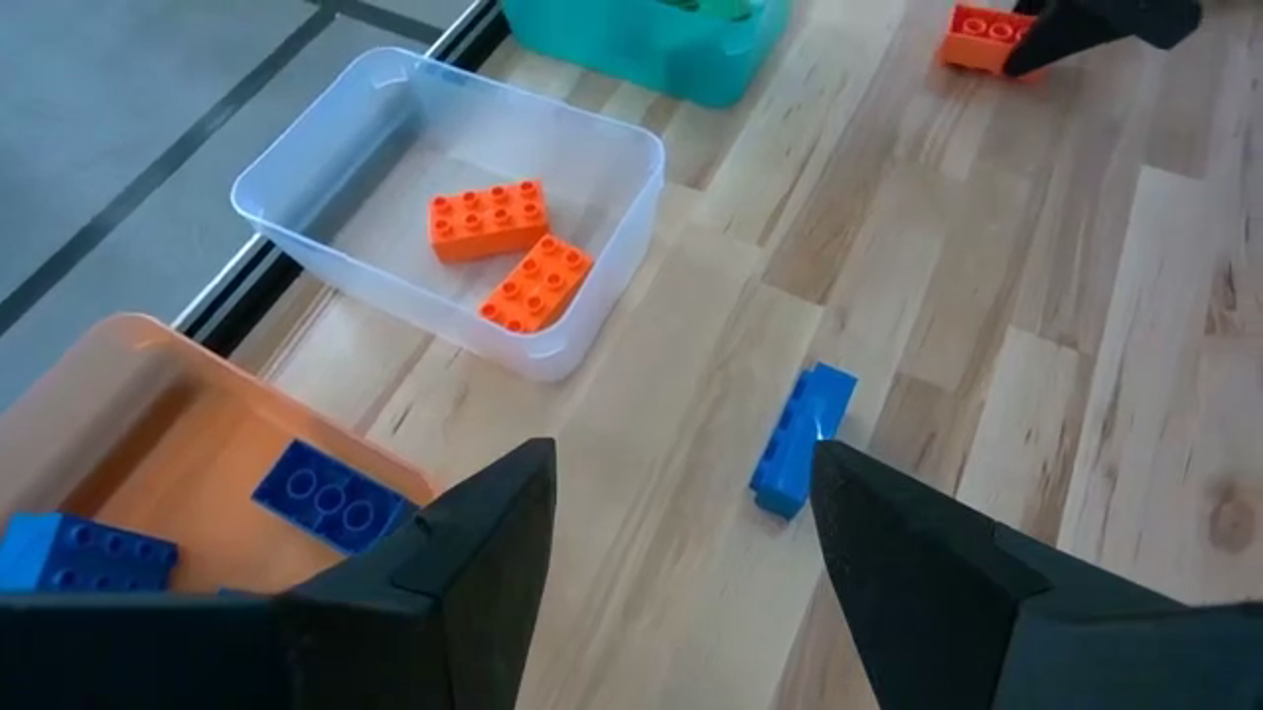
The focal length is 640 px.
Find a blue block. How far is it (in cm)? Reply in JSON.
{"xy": [312, 490], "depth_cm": 28.3}
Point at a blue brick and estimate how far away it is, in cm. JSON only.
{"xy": [814, 413], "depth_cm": 28.0}
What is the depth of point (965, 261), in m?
0.347
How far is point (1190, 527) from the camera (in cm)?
28.1
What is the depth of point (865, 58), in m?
0.421
